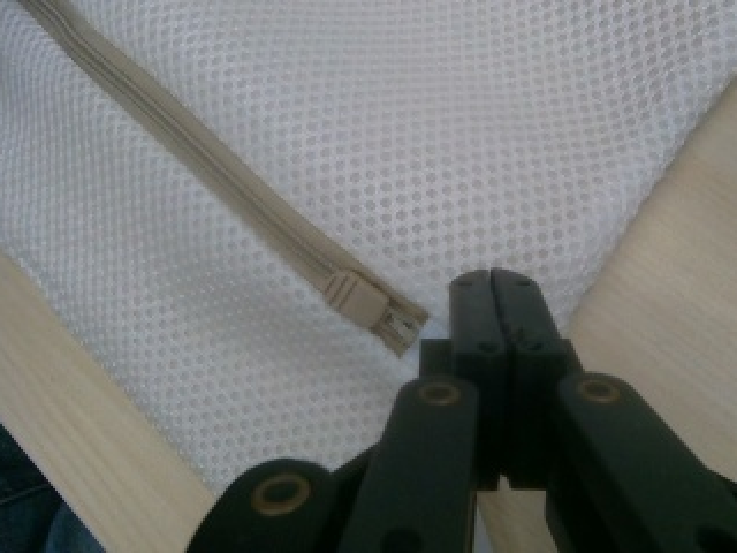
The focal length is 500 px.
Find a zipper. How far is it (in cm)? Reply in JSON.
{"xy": [360, 296], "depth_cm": 13.3}
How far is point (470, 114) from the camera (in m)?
0.144
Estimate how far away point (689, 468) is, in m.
0.053
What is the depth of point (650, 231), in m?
0.132
